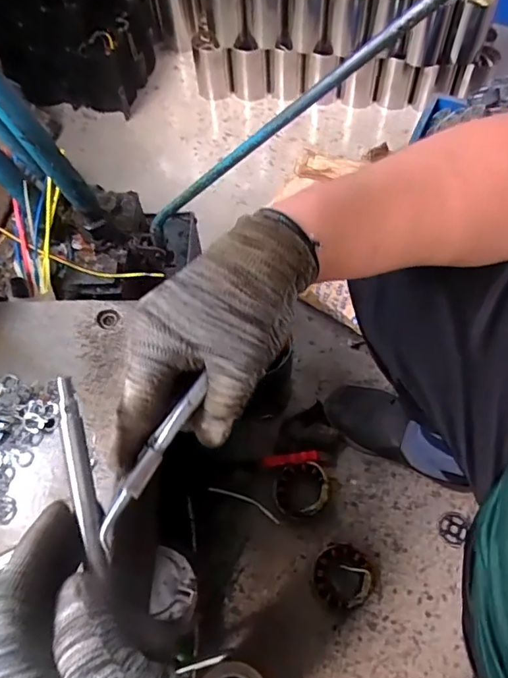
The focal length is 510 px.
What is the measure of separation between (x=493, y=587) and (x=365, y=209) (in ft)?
0.95

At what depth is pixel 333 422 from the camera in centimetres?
83.4

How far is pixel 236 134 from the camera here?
4.187 feet

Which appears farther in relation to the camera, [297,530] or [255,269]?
[297,530]

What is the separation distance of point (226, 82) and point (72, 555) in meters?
1.28

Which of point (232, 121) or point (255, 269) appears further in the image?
point (232, 121)

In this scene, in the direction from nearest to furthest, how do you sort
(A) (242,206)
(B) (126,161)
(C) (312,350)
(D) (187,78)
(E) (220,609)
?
1. (E) (220,609)
2. (C) (312,350)
3. (A) (242,206)
4. (B) (126,161)
5. (D) (187,78)

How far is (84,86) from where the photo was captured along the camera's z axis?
50.09 inches

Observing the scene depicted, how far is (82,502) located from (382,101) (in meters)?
1.35

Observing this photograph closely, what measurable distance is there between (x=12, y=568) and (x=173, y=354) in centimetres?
12.4

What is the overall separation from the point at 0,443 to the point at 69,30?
3.590 ft

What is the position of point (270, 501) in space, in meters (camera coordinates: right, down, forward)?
(0.027, 0.251, 0.791)

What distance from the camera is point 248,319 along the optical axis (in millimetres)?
281

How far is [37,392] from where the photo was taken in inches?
16.81

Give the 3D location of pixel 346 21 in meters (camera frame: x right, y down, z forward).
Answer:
(0.208, -0.707, 1.130)

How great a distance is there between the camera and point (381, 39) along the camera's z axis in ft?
1.20

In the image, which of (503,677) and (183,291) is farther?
(503,677)

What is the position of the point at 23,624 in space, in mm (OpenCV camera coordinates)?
(-98, 122, 225)

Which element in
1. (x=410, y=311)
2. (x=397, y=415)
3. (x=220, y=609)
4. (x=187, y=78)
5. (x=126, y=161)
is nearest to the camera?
(x=410, y=311)

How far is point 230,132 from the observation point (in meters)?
1.27

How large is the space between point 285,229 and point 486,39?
3.973ft

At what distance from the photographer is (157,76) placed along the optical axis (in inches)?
54.39

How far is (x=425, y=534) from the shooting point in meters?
0.76
